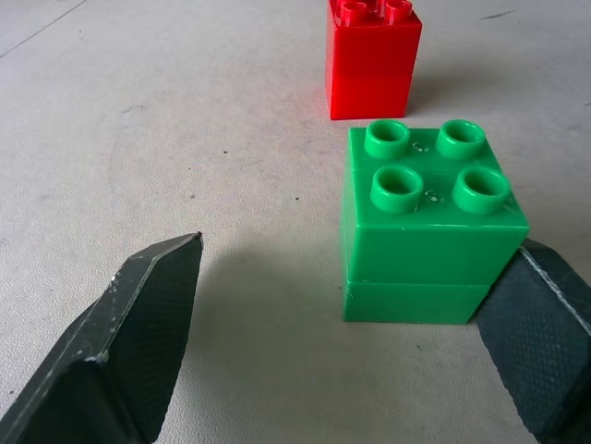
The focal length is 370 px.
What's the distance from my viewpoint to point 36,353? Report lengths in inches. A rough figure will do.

It's roughly 4 in from the lens.

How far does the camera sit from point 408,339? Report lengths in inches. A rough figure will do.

4 in or so.

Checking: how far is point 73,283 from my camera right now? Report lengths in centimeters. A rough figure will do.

Estimated at 10 cm.

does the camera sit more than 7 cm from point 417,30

yes

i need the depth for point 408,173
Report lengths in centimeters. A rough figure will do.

Around 8 cm.

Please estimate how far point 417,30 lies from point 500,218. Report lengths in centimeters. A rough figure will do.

It comes to 9 cm.

